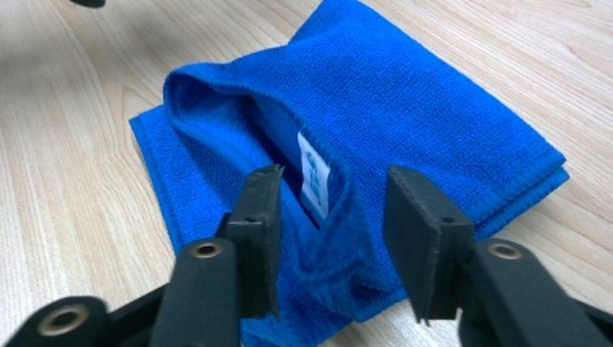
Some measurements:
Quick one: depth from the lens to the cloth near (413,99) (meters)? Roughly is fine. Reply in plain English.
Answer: The range from the camera to the cloth near (413,99) is 0.15 meters.
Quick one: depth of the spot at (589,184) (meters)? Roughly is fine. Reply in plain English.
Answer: The spot at (589,184) lies at roughly 0.16 meters from the camera.
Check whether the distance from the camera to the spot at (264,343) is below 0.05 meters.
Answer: no
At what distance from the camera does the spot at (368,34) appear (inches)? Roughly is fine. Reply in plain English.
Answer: The spot at (368,34) is at a depth of 7 inches.
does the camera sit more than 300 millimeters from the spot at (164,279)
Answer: no
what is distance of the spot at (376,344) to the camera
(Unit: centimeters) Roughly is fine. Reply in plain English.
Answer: The spot at (376,344) has a depth from the camera of 13 centimeters.
